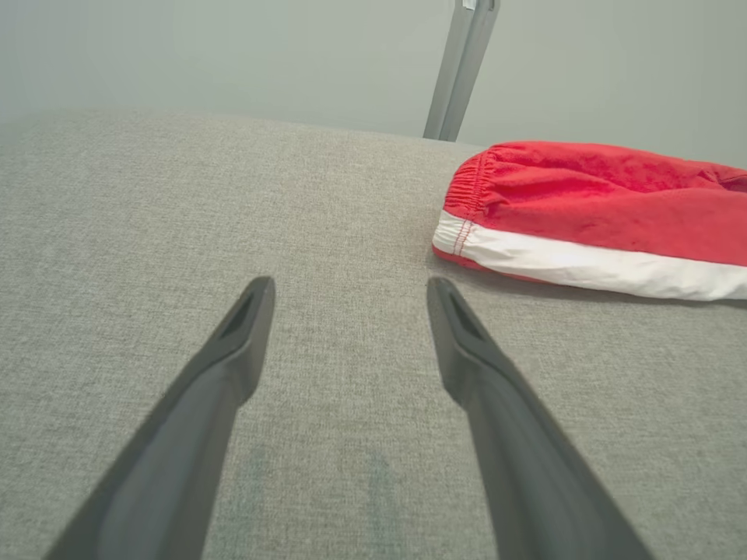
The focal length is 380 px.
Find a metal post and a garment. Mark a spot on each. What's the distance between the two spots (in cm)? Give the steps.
Metal post: at (458, 55), depth ≈ 64.4 cm
Garment: at (597, 216), depth ≈ 21.4 cm
Gap across the image ≈ 33.5 cm
Depth gap = 64.4 − 21.4 = 43.0 cm
Distance = √(gap across the image² + depth gap²) = √(33.5² + 43.0²) = 54.5 cm
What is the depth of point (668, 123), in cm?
70.5
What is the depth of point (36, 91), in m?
0.68
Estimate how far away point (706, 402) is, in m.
0.18
